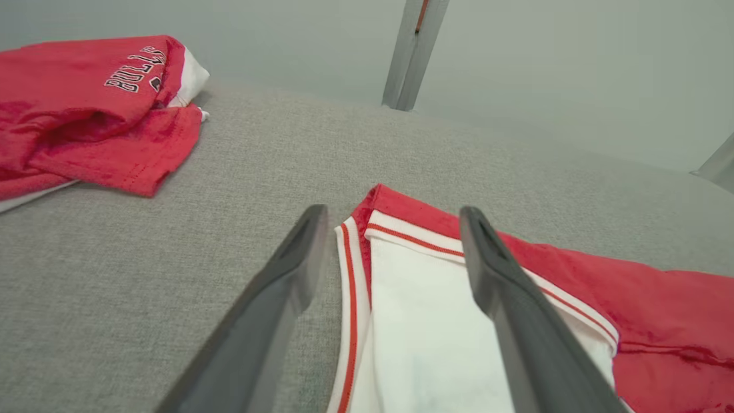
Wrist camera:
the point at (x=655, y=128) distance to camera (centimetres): 81
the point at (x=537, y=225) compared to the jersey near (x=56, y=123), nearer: jersey near (x=56, y=123)
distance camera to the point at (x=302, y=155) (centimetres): 27
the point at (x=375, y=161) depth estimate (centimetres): 29
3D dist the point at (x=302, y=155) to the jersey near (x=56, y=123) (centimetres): 16
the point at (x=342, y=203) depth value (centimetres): 24
